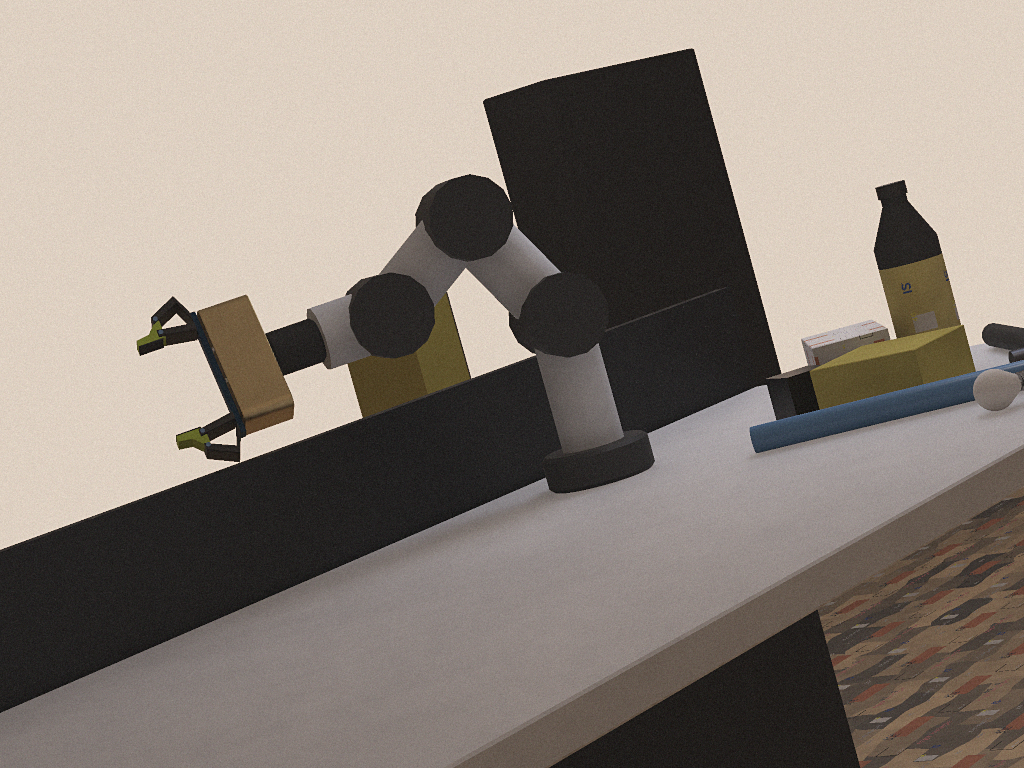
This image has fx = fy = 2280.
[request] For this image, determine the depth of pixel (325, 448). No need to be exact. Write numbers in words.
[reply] Two hundred fourteen centimetres.
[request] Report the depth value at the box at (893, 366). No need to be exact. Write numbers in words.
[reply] Two hundred eleven centimetres.
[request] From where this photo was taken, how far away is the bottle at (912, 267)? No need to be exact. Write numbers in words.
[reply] Two hundred twenty-five centimetres.
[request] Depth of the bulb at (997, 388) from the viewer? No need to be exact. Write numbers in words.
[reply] One hundred ninety-two centimetres.
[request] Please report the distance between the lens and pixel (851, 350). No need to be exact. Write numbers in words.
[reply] Two hundred twenty-five centimetres.
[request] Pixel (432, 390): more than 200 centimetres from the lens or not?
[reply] Yes.
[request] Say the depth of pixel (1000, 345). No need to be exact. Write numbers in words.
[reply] Two hundred thirty-two centimetres.
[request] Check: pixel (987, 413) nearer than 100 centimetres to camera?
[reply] No.
